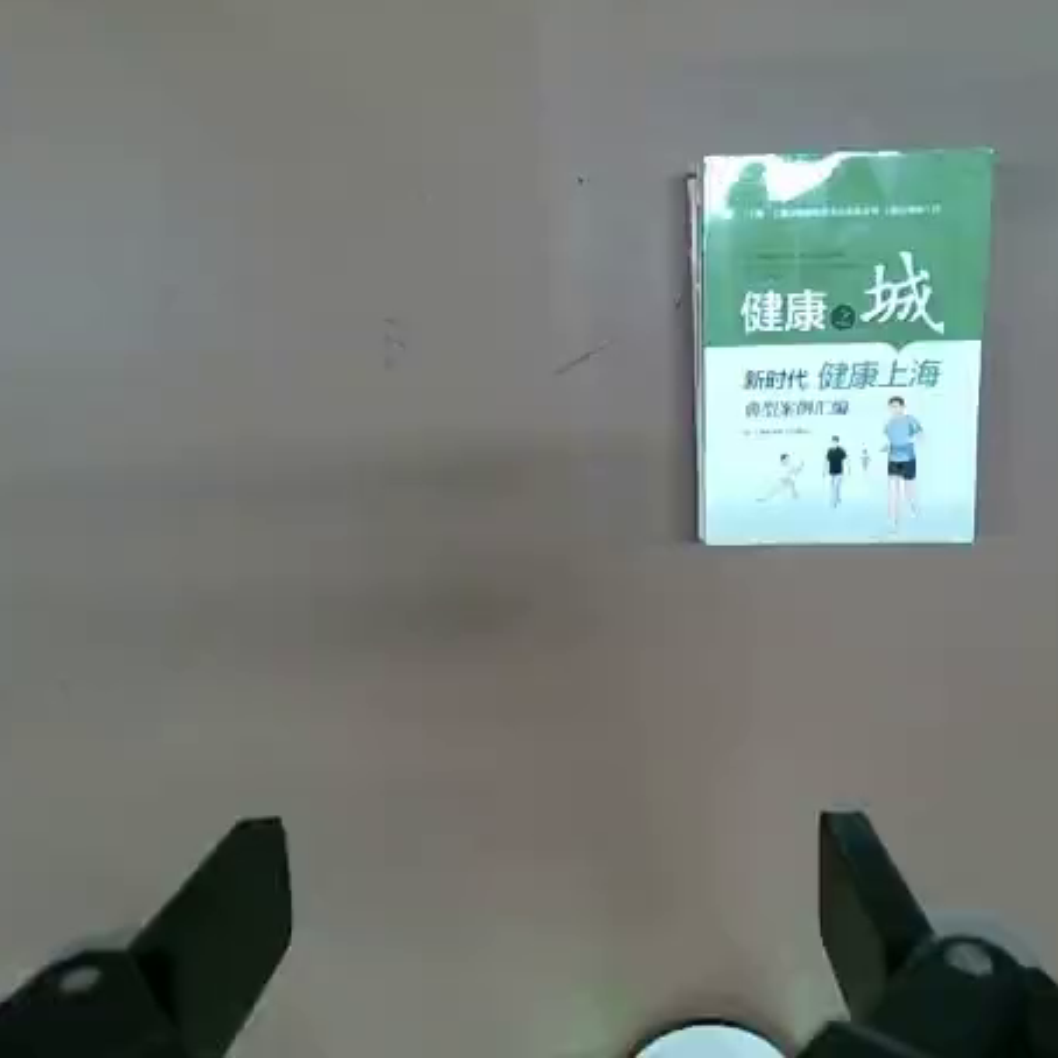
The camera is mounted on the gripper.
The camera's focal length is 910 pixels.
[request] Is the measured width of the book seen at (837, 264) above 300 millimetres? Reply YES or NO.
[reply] NO
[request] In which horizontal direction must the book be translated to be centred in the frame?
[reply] Left
